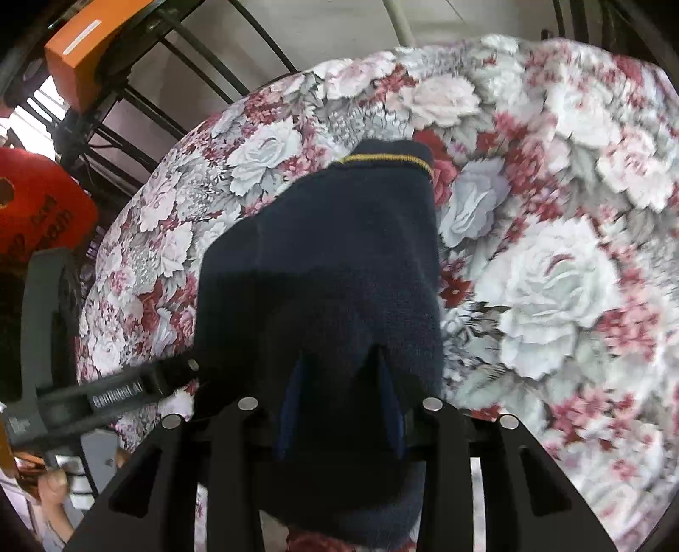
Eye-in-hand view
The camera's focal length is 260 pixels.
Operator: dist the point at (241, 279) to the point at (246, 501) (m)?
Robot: ~0.142 m
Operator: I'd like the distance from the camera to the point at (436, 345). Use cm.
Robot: It's roughly 12.4 cm from the lens.
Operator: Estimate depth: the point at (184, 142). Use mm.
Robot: It's roughly 315 mm from the lens.
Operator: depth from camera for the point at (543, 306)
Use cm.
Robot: 11.8 cm, roughly.
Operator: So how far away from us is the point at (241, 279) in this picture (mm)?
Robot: I'd estimate 164 mm.
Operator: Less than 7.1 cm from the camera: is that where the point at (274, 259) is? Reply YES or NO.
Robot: NO.
